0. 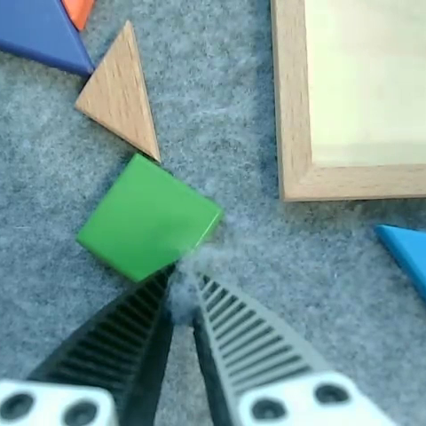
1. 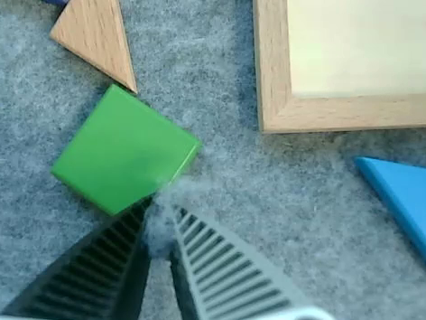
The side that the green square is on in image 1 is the left.
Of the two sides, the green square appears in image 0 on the left.
